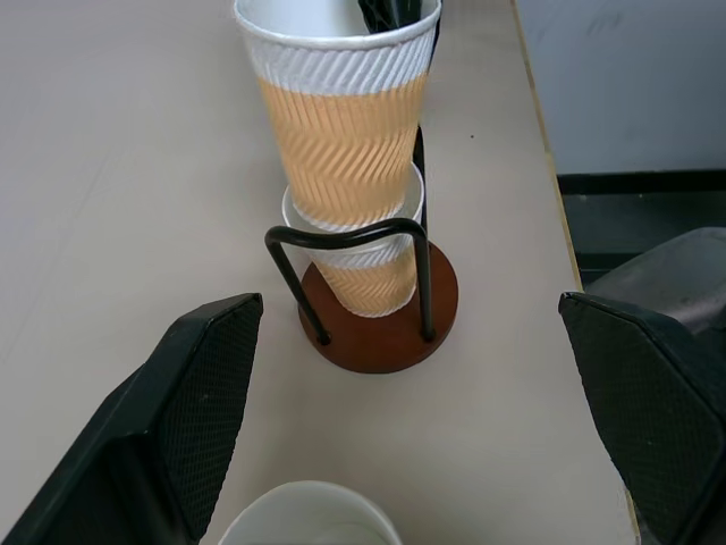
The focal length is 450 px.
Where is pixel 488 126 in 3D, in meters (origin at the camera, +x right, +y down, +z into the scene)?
(0.102, -0.122, 0.365)

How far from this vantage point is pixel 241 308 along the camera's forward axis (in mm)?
89

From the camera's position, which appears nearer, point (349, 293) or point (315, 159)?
point (315, 159)

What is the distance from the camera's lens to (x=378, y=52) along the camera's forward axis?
0.124 meters

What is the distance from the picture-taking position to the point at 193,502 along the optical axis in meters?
0.068

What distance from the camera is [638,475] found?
0.243 feet

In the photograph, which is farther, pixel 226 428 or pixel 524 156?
pixel 524 156

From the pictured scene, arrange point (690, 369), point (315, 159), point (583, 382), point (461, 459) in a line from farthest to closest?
point (461, 459), point (315, 159), point (583, 382), point (690, 369)

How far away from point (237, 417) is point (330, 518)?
119 millimetres

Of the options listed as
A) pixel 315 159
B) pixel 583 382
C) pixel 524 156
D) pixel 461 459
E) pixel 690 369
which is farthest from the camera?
pixel 524 156

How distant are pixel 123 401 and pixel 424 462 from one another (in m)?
0.210

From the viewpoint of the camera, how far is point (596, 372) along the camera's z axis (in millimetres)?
88

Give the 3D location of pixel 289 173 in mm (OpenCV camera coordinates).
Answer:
(-29, -40, 176)

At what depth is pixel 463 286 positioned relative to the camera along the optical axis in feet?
0.962

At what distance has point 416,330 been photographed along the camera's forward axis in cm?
27.0

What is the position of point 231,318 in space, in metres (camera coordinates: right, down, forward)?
(-0.025, 0.008, 0.084)

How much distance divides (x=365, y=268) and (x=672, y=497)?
6.37 inches

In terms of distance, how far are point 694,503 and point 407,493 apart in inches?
7.64

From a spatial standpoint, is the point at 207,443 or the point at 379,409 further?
the point at 379,409

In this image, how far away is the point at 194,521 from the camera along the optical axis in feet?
0.223

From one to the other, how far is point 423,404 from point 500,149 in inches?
8.29

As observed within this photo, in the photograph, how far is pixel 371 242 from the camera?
193mm

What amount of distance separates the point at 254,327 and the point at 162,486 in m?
0.040
